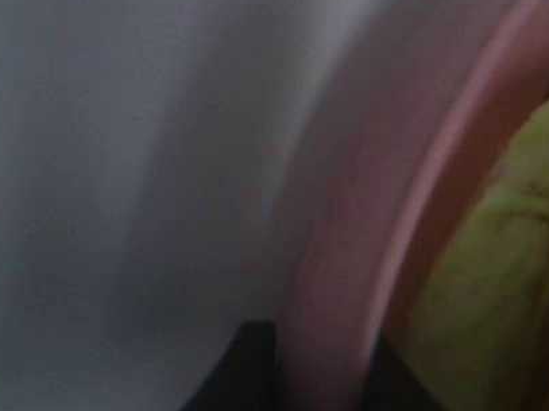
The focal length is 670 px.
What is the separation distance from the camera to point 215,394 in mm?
90

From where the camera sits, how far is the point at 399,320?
0.119 meters

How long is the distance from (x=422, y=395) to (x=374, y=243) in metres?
0.022

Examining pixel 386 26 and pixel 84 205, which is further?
pixel 386 26

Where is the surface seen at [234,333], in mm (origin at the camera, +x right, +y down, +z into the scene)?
(-8, 27, 141)

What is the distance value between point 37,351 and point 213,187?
43mm

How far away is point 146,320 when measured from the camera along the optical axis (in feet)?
0.429

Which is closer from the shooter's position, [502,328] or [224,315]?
[502,328]

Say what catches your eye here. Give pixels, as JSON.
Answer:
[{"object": "pink plate", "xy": [413, 166]}]

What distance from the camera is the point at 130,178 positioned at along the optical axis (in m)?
0.123

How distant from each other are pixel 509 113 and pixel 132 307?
3.14 inches

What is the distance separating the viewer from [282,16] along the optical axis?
0.429ft

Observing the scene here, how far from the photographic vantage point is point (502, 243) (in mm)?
118

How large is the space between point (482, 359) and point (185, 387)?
0.059m

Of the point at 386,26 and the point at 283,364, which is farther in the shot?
the point at 386,26

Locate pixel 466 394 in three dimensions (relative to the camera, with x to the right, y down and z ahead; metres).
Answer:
(0.034, 0.033, 0.118)

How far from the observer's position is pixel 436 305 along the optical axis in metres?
0.119

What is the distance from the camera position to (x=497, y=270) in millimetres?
118
